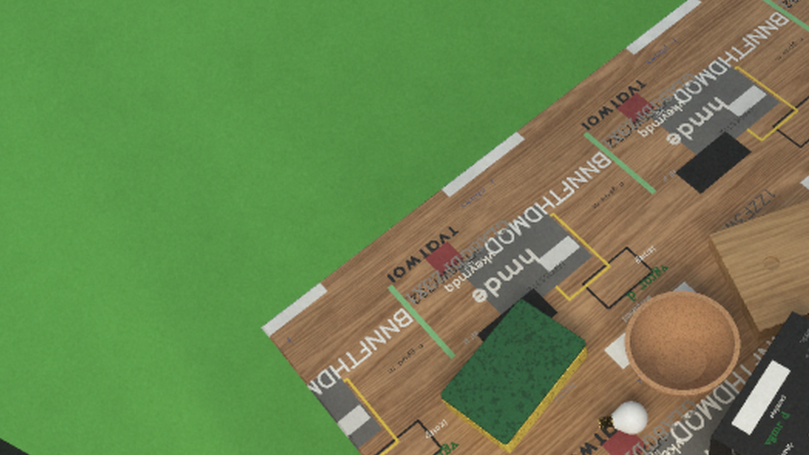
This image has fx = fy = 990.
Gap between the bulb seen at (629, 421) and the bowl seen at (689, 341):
0.7 in
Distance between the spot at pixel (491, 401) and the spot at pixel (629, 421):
4.6 in
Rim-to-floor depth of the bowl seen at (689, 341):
1.6 in
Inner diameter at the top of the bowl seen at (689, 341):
3.4 in
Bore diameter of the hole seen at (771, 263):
0.6 in
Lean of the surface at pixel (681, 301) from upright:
19°
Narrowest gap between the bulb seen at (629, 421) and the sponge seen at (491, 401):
1.7 in
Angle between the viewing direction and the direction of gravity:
33°
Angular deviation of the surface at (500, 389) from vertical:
90°
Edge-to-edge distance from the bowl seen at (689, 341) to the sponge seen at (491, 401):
1.4 in
